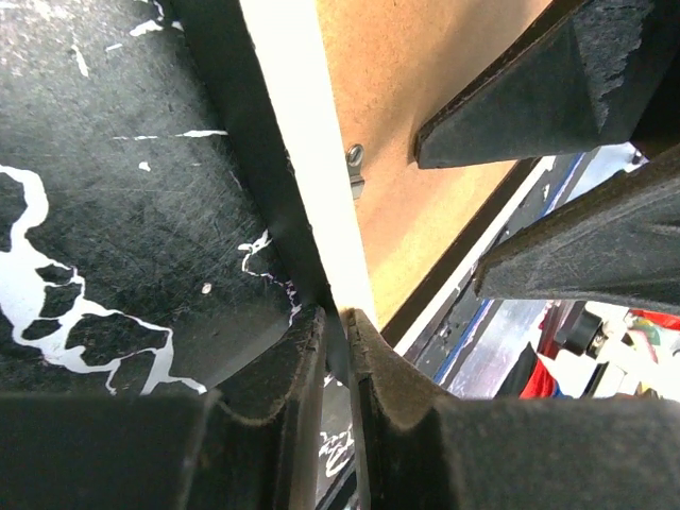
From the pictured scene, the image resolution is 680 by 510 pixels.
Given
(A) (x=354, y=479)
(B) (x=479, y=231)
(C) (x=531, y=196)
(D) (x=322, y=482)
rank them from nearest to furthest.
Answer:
(B) (x=479, y=231), (D) (x=322, y=482), (A) (x=354, y=479), (C) (x=531, y=196)

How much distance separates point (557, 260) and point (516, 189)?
0.488 feet

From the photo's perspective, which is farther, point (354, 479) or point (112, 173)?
point (354, 479)

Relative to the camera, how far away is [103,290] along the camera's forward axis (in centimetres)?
9.5

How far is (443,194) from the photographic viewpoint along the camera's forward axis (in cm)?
18.9

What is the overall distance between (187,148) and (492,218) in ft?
0.563

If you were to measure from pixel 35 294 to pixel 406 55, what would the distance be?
107 millimetres

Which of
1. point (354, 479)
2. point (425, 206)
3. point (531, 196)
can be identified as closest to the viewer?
point (425, 206)

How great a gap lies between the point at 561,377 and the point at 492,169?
3.750 feet

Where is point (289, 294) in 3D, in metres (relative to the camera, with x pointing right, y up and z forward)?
(-0.016, -0.013, 0.151)

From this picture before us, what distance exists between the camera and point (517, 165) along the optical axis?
0.246 m

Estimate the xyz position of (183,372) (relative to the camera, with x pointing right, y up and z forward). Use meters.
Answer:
(-0.043, -0.033, 0.127)

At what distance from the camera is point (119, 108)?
0.266ft

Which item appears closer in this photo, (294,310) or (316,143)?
(316,143)

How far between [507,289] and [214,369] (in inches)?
3.39

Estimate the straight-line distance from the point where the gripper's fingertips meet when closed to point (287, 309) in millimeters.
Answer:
16

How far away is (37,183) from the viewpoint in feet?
0.248

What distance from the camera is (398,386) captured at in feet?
0.269

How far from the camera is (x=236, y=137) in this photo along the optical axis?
9.9 cm

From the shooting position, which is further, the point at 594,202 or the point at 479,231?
the point at 479,231

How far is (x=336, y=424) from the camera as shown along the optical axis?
23.9 centimetres

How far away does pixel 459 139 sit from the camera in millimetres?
146

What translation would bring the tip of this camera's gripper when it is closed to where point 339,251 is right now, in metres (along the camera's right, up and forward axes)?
(0.002, 0.020, -0.028)

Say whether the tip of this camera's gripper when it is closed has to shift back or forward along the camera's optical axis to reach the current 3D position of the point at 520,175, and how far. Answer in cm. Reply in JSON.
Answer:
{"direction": "forward", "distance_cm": 9.4}

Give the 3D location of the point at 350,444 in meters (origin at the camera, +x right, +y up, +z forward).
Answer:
(0.006, -0.114, 0.276)

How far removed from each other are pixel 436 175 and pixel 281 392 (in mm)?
121

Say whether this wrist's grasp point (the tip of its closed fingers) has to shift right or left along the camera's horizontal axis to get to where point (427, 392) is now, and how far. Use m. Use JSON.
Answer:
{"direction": "right", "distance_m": 0.017}
